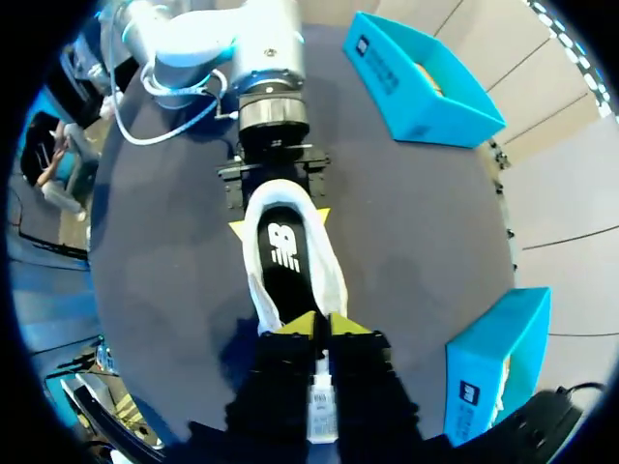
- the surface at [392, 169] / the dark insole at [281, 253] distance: 243 millimetres
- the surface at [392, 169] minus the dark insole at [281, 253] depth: 102 millimetres
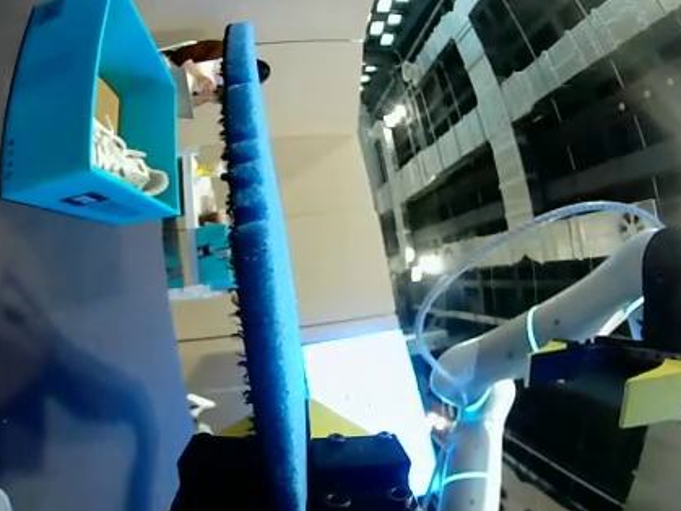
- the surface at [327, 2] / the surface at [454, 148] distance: 4229 millimetres
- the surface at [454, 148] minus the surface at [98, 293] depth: 5014 millimetres
